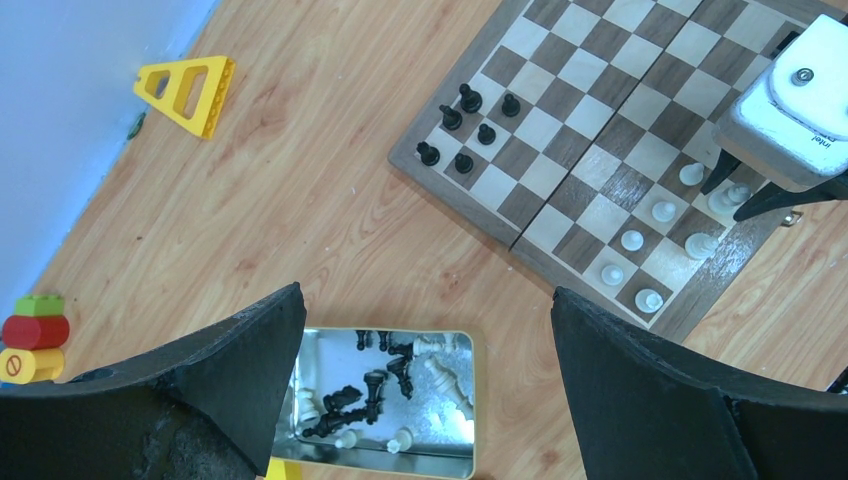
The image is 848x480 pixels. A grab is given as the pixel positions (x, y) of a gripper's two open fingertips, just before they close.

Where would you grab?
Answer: [[427, 98], [496, 116]]

